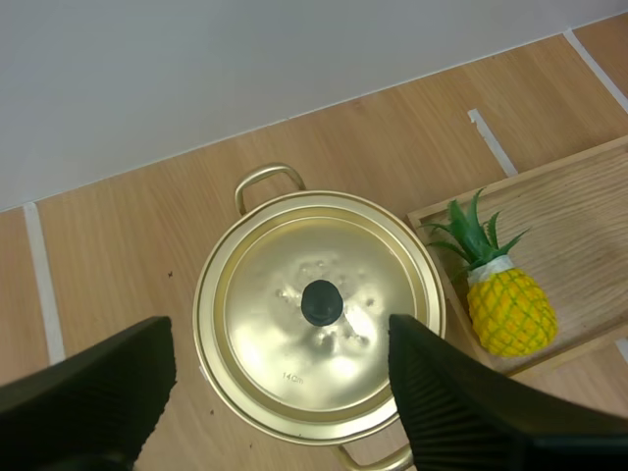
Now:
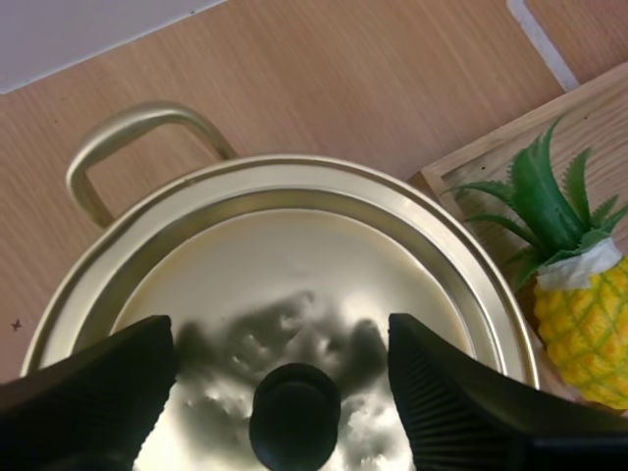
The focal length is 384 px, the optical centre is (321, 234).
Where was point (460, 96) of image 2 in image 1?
[440, 176]
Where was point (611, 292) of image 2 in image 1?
[499, 283]
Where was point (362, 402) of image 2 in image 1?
[353, 308]
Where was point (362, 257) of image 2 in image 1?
[362, 244]
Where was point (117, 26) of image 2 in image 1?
[247, 123]
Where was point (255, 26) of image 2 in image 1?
[321, 128]
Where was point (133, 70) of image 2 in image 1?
[251, 146]
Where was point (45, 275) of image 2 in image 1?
[189, 249]
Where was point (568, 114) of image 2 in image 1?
[507, 192]
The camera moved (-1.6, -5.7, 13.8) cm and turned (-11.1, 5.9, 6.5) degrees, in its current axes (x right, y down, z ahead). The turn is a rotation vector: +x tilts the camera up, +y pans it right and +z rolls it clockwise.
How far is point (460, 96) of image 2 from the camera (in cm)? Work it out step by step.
Match in image 1: (440, 176)
Lens distortion: small
Corrected for the turn = (440, 176) rotated by (11.1, -5.9, -6.5) degrees = (391, 88)
Parallax in x = 391 - 460 = -69 px
Pixels from centre = 391 - 321 = 70 px
Depth = (focal length · move right - pixels from centre · move ahead) / parallax = (384 · (-1.6) - 70 · 13.8) / (-69) = (-614.4 - 966) / (-69) = -1580.4 / (-69) = 22.9 cm
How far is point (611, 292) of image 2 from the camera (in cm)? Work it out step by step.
Match in image 1: (499, 283)
Lens distortion: small
Corrected for the turn = (499, 283) rotated by (11.1, -5.9, -6.5) degrees = (453, 190)
Parallax in x = 453 - 611 = -158 px
Pixels from centre = 453 - 321 = 132 px
Depth = (focal length · move right - pixels from centre · move ahead) / parallax = (384 · (-1.6) - 132 · 13.8) / (-158) = (-614.4 - 1821.6) / (-158) = -2436 / (-158) = 15.4 cm
